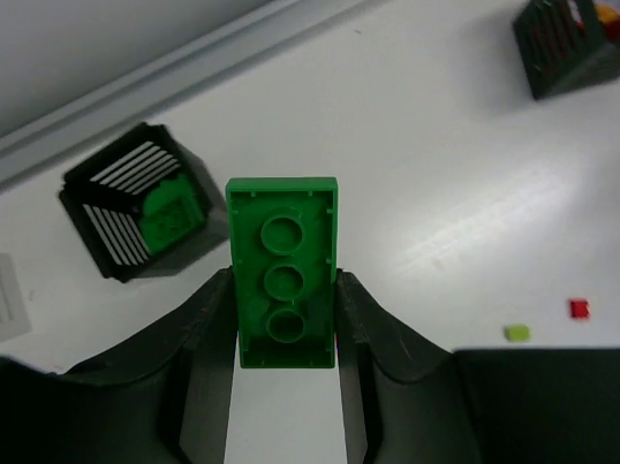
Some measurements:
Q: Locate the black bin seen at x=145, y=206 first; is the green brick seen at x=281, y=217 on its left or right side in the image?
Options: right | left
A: right
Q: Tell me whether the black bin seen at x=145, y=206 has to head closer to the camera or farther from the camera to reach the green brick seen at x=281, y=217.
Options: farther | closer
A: closer
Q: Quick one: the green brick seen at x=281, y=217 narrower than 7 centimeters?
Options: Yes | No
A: Yes
